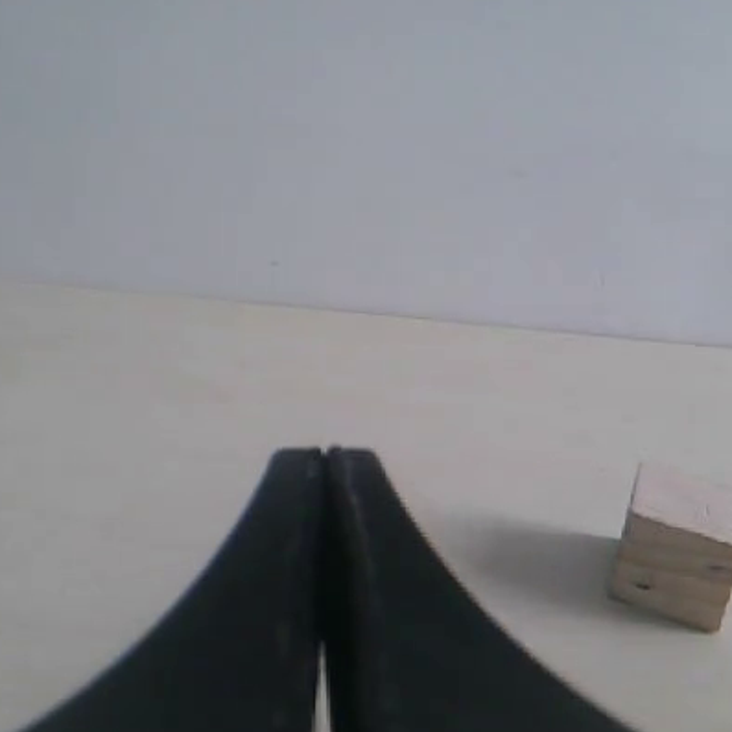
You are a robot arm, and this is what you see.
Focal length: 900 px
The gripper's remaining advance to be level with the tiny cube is 24.5 centimeters.
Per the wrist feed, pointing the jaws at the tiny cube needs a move down.
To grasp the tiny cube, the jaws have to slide right.
